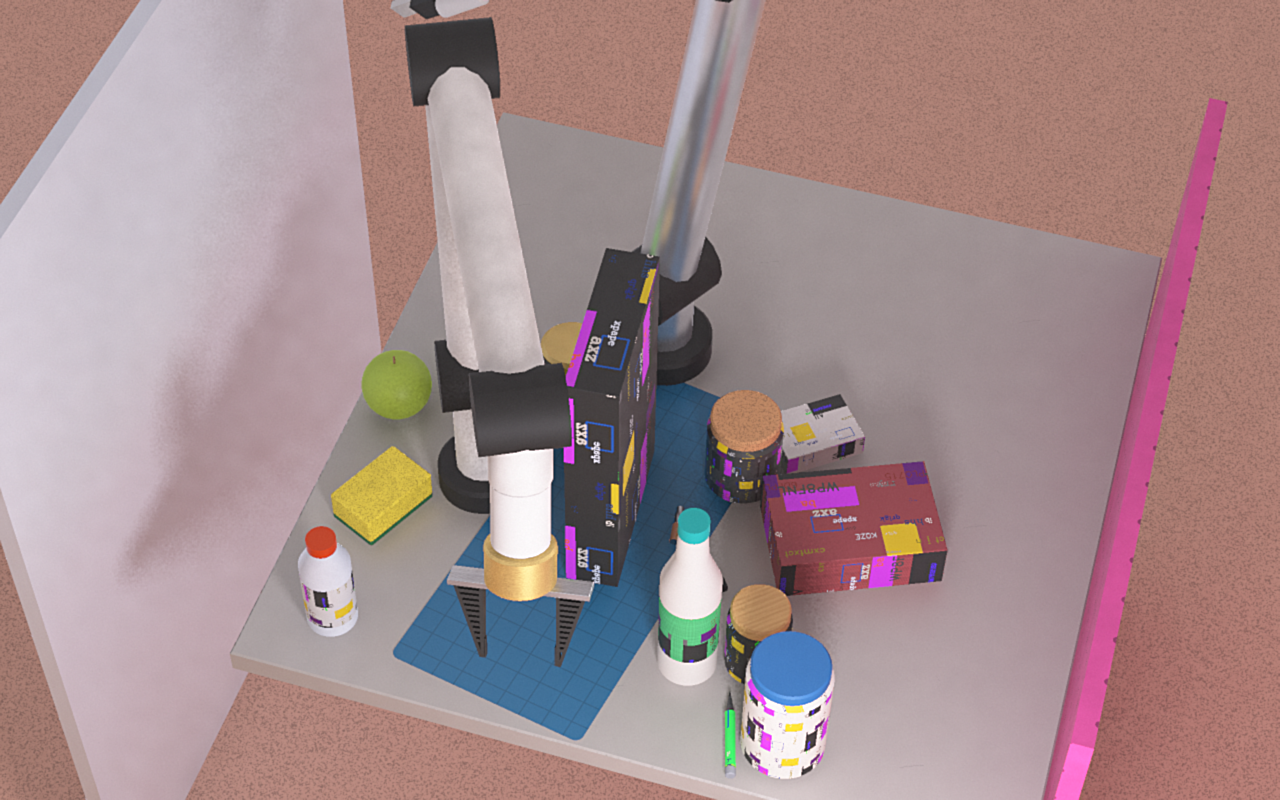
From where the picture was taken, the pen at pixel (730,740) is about 225 cm away.
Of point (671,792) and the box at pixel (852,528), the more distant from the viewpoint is point (671,792).
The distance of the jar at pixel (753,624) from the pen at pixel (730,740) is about 12 cm.
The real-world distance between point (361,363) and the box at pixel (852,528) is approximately 105 cm.
